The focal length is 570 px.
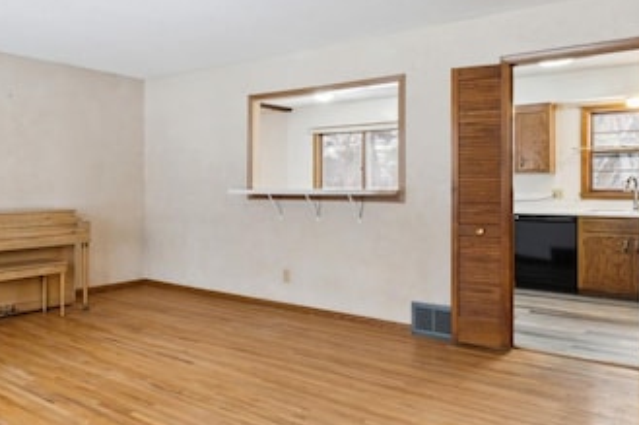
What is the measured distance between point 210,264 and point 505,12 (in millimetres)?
3667

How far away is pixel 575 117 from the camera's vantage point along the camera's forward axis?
739 cm

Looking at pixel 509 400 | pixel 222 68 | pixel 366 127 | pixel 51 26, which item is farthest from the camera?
pixel 366 127

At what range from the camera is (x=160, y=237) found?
6.50 metres

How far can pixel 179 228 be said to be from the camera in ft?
20.8

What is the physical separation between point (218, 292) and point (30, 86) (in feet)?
9.51

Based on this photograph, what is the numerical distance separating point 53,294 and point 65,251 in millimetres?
438

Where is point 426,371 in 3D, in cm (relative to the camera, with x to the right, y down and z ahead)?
(64, 101, 397)

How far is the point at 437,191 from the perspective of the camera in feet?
15.8

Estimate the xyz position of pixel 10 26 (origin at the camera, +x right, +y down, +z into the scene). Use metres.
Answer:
(-2.49, -1.51, 4.13)

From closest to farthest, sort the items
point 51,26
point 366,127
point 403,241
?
1. point 51,26
2. point 403,241
3. point 366,127

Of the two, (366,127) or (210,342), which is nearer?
(210,342)

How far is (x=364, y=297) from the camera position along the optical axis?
517 centimetres

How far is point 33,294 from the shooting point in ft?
16.6

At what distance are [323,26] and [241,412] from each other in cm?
303

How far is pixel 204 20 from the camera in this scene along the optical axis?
4.28 metres

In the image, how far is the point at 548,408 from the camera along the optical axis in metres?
3.46

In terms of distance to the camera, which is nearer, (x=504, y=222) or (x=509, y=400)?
(x=509, y=400)

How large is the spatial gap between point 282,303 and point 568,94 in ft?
13.9

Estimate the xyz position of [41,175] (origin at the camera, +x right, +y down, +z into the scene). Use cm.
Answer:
(-284, -37, 540)

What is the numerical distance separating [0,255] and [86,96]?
198cm

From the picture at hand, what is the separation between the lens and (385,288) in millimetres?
5062

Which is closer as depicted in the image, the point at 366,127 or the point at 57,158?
the point at 57,158
